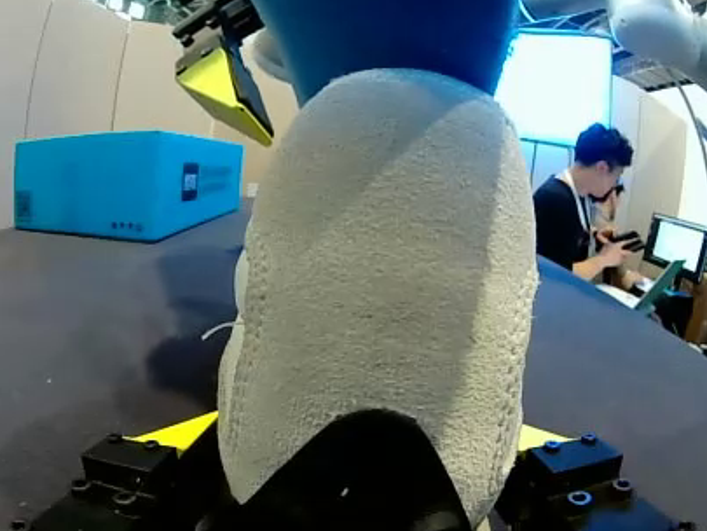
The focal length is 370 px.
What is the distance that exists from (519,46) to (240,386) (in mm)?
2135

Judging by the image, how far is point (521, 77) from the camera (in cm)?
161.7

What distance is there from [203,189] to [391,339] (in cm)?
56.1

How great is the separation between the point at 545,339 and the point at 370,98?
0.277 meters

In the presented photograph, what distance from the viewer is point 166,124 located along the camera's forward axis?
2302 mm

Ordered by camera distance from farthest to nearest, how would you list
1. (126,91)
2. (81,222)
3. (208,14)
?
(126,91) → (81,222) → (208,14)

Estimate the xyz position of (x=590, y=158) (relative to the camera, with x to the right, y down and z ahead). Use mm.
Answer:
(865, -401, 1108)

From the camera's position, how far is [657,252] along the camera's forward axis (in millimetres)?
1923

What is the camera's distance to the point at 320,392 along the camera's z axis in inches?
2.56

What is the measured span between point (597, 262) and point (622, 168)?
0.380 meters

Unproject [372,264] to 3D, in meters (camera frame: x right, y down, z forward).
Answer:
(0.003, 0.000, 0.066)

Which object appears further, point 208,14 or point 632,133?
point 632,133

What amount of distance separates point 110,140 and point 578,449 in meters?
0.516

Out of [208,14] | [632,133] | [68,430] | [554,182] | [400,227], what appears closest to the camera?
[400,227]

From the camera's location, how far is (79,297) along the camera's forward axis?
23.2cm

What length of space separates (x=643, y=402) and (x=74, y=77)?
261.6cm

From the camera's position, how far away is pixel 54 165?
1.252ft

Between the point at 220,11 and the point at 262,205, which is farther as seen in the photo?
the point at 220,11

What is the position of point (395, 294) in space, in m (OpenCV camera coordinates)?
(0.007, 0.005, 0.065)

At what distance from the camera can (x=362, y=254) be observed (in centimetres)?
6.6

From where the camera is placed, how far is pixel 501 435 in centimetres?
6.5

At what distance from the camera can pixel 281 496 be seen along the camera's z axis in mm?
60
